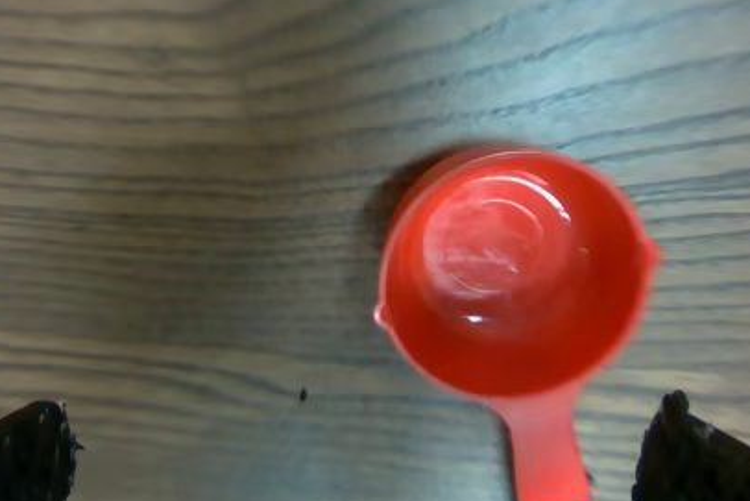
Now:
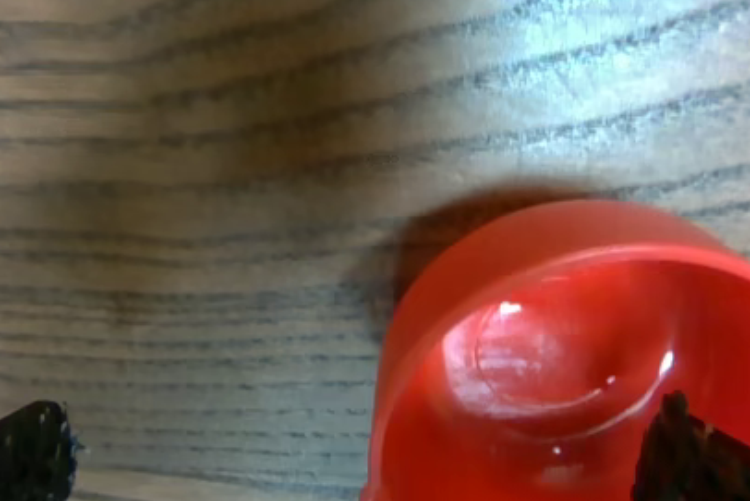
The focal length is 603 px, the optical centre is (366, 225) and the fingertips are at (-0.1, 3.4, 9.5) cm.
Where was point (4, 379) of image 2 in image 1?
[132, 280]
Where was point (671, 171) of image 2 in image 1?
[560, 136]
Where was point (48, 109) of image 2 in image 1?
[180, 100]
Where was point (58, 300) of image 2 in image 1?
[173, 224]
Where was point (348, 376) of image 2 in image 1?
[363, 273]
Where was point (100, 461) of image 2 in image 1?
[193, 339]
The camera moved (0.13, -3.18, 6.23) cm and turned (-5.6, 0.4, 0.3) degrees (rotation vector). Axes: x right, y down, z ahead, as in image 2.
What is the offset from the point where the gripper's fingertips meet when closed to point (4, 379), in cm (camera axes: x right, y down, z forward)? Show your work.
Same point in image 1: (132, 280)
Lens distortion: small
Without the rotation = (132, 280) rotated by (5.6, -0.4, -0.3) degrees = (128, 222)
Disparity in y = 222 - 379 = -157 px
Pixels from centre = 222 - 225 = -3 px
Depth = (focal length × move down - pixels from centre × move ahead) / disparity = (603 × (-3.18) - (-3) × 6.23) / (-157) = (-1917.54 - (-18.69)) / (-157) = -1898.85 / (-157) = 12.1 cm
Right of the camera = (x - centre x) × depth / focal length = (4 - 366) × 12.1 / 603 = -7.3 cm
Down from the camera = (y - centre y) × depth / focal length = (379 - 225) × 12.1 / 603 = 3.1 cm
From the fingertips = (right, down, depth) - fingertips = (-7.3, 3.1, 12.1) - (-0.1, 3.4, 9.5) = (-7.2, -0.3, 2.6) cm
If I closed now, would that point be between the fingertips? no
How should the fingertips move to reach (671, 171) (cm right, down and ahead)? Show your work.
Same point in image 1: (560, 136)
Lens distortion: small
Without the rotation = (560, 136) rotated by (5.6, -0.4, -0.3) degrees = (558, 74)
Disparity in x = 558 - 671 = -113 px
Pixels from centre = 558 - 366 = 192 px
Depth = (focal length × move right - pixels from centre × move ahead) / disparity = (603 × 0.13 - 192 × 6.23) / (-113) = (78.39 - 1196.16) / (-113) = -1117.77 / (-113) = 9.9 cm
Right of the camera = (x - centre x) × depth / focal length = (671 - 366) × 9.9 / 603 = 5.0 cm
Down from the camera = (y - centre y) × depth / focal length = (171 - 225) × 9.9 / 603 = -0.9 cm
From the fingertips = (right, down, depth) - fingertips = (5.0, -0.9, 9.9) - (-0.1, 3.4, 9.5) = (5.1, -4.3, 0.4) cm
If I closed now, would that point be between the fingertips? no
